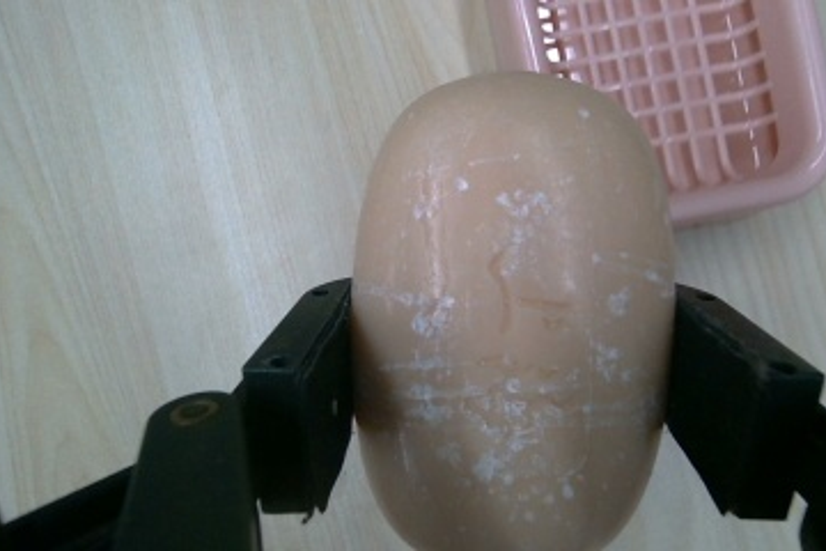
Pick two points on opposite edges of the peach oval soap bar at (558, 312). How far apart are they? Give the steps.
True size ≈ 4.8 cm
Edges: (354, 312), (671, 312)
Apparent size = 671 − 354 = 317 px
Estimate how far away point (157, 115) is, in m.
0.172
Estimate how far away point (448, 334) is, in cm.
6.8
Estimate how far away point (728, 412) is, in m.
0.069
